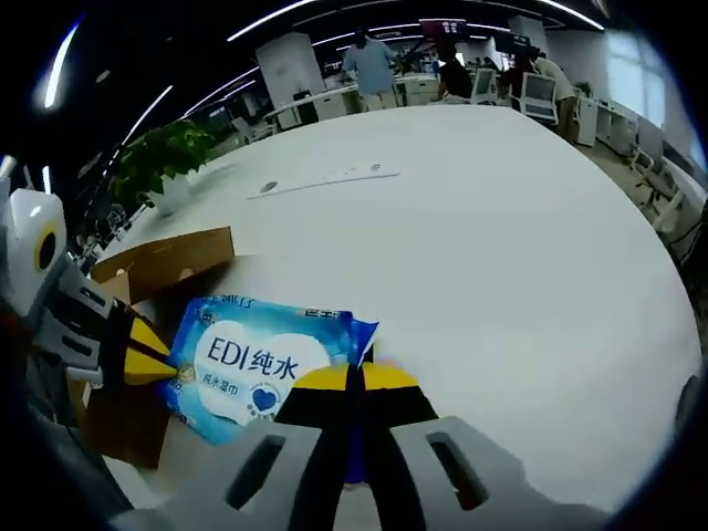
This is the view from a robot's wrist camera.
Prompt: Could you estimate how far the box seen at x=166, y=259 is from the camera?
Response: 17 centimeters

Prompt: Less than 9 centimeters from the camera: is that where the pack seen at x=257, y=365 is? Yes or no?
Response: No

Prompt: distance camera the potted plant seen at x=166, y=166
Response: 46 centimeters

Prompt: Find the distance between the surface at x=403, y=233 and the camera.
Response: 24 centimeters

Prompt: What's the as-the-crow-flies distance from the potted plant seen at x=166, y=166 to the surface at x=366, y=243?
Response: 64 centimeters

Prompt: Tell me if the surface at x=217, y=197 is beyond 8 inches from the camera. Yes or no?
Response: Yes

